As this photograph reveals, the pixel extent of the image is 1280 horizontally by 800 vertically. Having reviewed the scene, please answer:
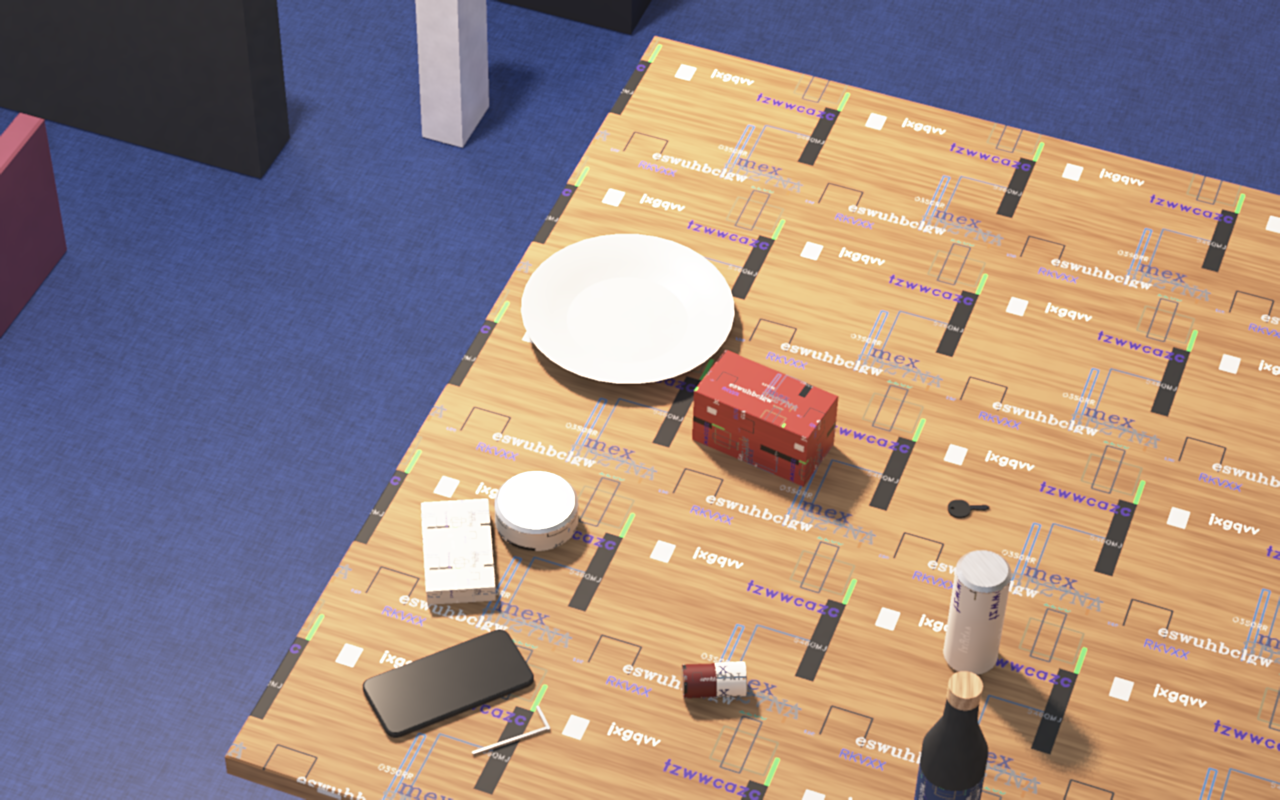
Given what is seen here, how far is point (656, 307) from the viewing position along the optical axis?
3.14 m

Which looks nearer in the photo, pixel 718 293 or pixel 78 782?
pixel 718 293

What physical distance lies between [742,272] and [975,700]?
822mm

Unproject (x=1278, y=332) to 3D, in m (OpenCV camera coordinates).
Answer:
(0.701, -0.074, 3.139)

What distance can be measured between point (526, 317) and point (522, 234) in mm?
1476

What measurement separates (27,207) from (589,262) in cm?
146.8

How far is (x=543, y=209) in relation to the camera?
15.116 ft

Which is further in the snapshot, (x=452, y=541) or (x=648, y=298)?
(x=648, y=298)

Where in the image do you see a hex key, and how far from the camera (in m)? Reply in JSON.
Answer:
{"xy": [519, 737], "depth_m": 2.736}

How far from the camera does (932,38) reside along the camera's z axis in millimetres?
4924

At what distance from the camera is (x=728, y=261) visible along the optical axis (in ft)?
10.50

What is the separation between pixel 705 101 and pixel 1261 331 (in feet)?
2.33

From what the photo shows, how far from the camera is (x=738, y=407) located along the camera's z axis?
2.94 metres

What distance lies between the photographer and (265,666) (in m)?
3.95

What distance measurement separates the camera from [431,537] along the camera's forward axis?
9.461 ft

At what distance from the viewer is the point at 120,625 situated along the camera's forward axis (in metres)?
4.00

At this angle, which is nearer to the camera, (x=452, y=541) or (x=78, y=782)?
(x=452, y=541)

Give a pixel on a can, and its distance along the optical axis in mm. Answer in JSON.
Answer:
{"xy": [536, 511], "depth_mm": 2893}

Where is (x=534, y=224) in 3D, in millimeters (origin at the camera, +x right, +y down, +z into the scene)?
(-169, -281, 4582)
